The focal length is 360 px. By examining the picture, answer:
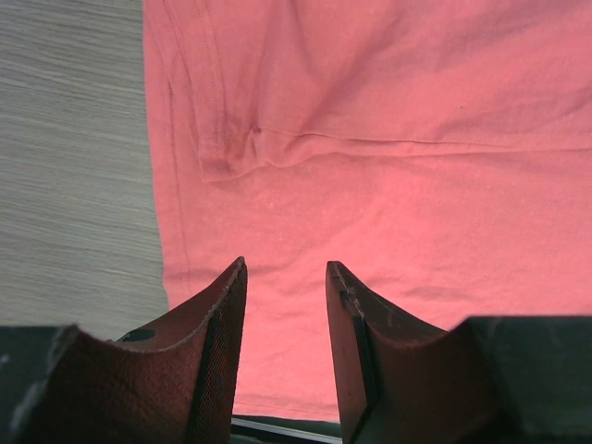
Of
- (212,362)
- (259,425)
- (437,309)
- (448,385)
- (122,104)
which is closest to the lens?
(448,385)

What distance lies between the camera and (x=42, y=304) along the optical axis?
1.062 ft

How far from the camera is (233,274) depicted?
0.414 feet

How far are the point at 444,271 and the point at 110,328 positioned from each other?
0.294m

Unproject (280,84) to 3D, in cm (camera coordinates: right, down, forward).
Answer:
(-1.0, -8.9, 23.1)

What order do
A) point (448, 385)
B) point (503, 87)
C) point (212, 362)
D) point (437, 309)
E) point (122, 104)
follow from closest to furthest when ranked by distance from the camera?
point (448, 385)
point (212, 362)
point (503, 87)
point (122, 104)
point (437, 309)

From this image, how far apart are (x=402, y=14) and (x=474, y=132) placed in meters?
0.090

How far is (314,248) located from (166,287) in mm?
131

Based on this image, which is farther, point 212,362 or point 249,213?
point 249,213

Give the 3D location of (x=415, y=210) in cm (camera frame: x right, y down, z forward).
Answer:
(8.9, -1.0, 27.0)

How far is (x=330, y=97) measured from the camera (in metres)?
0.237

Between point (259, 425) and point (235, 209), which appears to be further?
point (259, 425)

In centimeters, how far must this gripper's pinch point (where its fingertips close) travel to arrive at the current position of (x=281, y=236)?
13.6

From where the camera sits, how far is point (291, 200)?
27.5 centimetres

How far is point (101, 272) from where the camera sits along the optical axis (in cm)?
30.9

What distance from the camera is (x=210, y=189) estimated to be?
27.6 centimetres

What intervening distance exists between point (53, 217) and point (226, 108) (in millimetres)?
174

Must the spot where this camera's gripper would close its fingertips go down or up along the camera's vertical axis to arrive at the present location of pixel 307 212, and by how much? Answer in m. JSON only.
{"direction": "up", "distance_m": 0.027}

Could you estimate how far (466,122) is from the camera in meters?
0.244

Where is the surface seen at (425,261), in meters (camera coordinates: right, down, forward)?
(0.100, 0.029, 0.283)

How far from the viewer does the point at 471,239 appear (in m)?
0.274

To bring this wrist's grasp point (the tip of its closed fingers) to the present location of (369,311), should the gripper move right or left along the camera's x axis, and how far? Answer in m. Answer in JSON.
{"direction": "right", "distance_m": 0.022}

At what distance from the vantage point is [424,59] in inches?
8.87

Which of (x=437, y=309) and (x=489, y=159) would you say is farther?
(x=437, y=309)

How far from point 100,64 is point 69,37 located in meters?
0.026

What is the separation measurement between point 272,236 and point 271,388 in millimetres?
149

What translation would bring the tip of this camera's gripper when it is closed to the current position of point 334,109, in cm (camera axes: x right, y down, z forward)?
(2.8, -9.2, 8.5)
